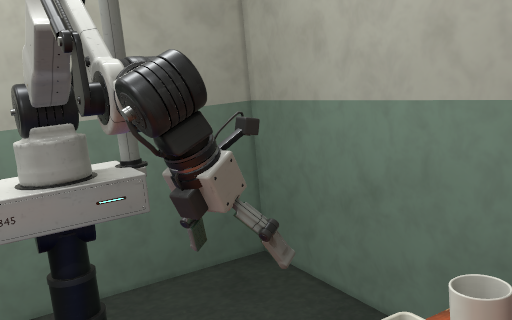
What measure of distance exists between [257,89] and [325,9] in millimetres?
805

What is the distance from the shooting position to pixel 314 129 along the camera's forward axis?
2519 mm

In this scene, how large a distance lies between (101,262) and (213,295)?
2.157ft

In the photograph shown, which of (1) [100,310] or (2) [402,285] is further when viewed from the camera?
(2) [402,285]

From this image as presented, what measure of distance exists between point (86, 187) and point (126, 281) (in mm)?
1818

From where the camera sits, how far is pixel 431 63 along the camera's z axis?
180.6cm

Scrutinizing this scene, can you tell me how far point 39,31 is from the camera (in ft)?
3.017

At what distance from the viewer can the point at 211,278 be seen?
286.2 centimetres

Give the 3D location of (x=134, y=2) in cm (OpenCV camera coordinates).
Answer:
(-66.4, -86.1, 264.9)

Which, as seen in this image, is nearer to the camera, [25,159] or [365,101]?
[25,159]

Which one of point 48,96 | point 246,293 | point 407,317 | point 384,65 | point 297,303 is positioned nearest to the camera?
point 407,317

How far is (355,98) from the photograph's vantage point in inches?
86.85

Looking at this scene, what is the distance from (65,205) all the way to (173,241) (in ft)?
6.051

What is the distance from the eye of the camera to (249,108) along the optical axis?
3064 millimetres

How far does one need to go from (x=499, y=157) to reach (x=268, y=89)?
149.6 cm

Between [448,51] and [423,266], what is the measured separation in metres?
0.874

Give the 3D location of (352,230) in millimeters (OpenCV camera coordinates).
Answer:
(474, 346, 2382)

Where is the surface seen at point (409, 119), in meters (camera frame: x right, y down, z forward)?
(0.615, -0.162, 1.943)

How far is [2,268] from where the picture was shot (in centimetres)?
246.6

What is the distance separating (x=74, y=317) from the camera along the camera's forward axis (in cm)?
123.4

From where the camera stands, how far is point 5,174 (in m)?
2.427

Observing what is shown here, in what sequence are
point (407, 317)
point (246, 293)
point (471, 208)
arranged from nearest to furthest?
point (407, 317) < point (471, 208) < point (246, 293)

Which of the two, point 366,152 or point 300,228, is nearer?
point 366,152
